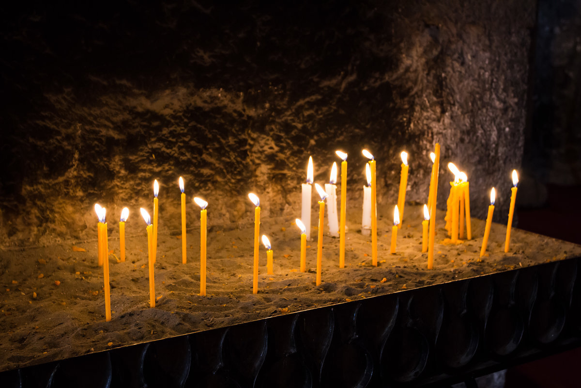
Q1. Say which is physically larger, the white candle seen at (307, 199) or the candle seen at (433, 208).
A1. the candle

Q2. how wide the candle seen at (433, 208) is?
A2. 0.3 in

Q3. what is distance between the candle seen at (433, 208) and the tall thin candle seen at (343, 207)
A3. 5.1 in

